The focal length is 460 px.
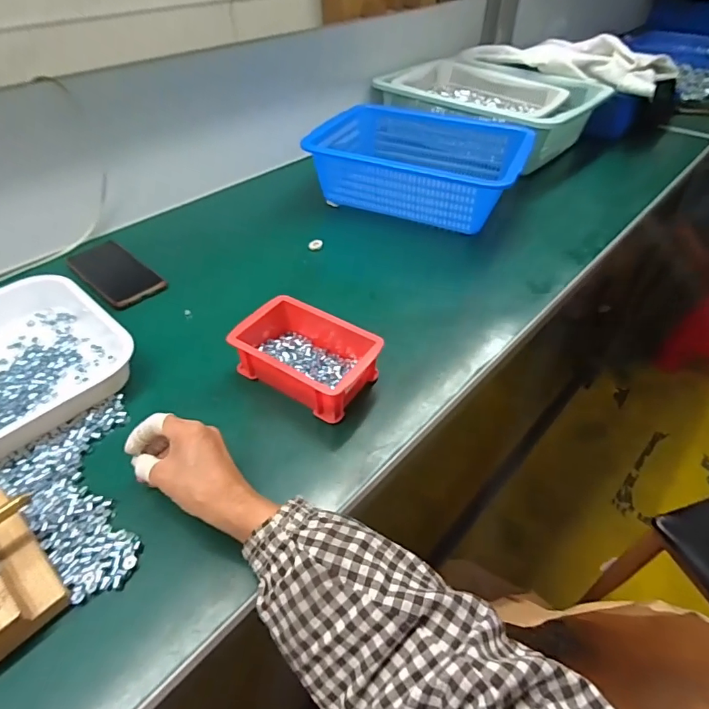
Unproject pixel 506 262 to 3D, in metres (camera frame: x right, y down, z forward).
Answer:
(0.238, -0.144, 0.727)

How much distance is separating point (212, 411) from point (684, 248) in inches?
73.86

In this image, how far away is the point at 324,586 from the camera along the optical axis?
0.32 m

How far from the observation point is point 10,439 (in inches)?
17.43

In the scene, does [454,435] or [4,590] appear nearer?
[4,590]

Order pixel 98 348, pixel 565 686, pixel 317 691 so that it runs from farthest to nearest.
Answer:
pixel 98 348 > pixel 317 691 > pixel 565 686

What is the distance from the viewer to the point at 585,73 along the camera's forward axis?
40.70 inches

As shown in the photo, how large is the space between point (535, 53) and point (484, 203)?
63.0 cm

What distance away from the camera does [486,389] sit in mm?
1336

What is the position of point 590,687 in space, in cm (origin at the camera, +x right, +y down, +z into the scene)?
(14.3, 20.2, 28.2)

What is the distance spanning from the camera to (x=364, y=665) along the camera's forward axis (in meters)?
0.30

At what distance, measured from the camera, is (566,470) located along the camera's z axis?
140.3cm

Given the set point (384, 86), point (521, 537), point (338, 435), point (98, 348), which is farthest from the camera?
point (521, 537)

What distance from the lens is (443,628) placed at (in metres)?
0.30

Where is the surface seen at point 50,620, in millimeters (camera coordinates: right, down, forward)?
(-226, 198, 345)

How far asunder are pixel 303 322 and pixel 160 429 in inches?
8.49

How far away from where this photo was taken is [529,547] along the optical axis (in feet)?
4.04

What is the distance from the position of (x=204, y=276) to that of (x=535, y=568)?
3.569 feet

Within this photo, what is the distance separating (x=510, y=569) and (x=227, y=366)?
3.342 ft

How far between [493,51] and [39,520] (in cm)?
134.9

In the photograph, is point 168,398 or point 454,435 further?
point 454,435

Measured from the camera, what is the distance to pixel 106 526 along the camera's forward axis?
1.315 feet
